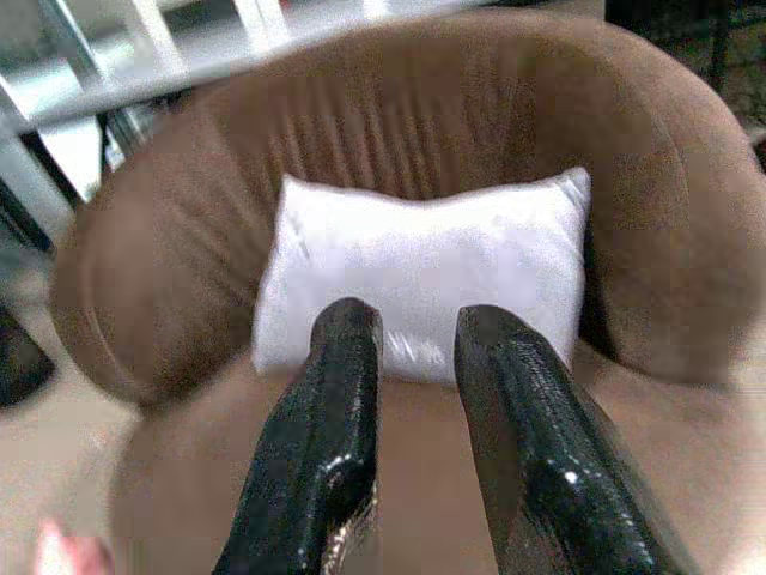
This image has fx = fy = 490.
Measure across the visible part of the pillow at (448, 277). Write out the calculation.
Physical span: about 38.5 cm
Endpoints: (262, 283), (583, 274)
Span in the image = sqrt((583 - 262)^2 + (283 - 274)^2) = 321 px
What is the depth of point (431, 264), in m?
0.52
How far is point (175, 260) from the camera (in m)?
0.67
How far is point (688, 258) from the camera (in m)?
0.46
